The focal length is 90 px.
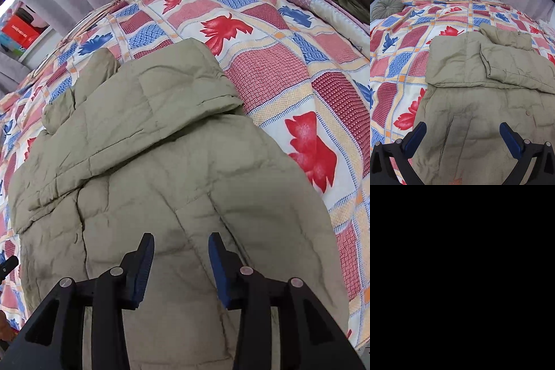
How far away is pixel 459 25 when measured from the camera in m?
0.310

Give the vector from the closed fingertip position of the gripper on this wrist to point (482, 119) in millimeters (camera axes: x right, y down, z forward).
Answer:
(40, 11, 38)

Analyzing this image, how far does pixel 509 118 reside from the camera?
165 millimetres

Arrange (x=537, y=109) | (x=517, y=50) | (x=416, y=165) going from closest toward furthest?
(x=416, y=165), (x=537, y=109), (x=517, y=50)

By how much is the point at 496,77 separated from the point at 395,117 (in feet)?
0.905

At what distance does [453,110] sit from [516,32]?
43.5cm

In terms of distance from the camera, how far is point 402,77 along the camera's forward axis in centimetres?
20.6

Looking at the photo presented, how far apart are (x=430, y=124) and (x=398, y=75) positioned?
0.175 metres

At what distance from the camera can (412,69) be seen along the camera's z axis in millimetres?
222

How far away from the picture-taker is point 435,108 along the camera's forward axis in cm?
17.6

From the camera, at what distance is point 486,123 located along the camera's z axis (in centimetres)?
16.3

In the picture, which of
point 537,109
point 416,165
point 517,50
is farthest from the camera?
point 517,50

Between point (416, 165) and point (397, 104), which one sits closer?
point (416, 165)

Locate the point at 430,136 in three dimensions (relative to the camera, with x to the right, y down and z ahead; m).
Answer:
(-0.063, 0.086, 0.149)

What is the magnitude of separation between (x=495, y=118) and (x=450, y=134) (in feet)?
0.311

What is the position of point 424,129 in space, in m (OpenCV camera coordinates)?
(-0.046, 0.044, 0.093)

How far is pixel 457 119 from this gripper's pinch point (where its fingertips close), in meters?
0.041

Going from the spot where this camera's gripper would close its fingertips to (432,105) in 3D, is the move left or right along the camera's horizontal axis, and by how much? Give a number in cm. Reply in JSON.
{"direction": "left", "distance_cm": 6.3}

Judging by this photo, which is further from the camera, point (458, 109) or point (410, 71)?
point (410, 71)

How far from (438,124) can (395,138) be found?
0.480ft

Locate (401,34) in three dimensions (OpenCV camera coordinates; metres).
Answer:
(-0.298, -0.293, 0.284)

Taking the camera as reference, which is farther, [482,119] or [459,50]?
[459,50]

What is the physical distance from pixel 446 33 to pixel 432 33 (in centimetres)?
5.6

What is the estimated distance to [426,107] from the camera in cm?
18.0

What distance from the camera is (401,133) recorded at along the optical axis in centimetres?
17.1

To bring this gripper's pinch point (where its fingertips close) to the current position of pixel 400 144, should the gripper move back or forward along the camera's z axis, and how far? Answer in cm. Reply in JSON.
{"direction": "back", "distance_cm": 7.5}

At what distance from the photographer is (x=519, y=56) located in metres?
0.223
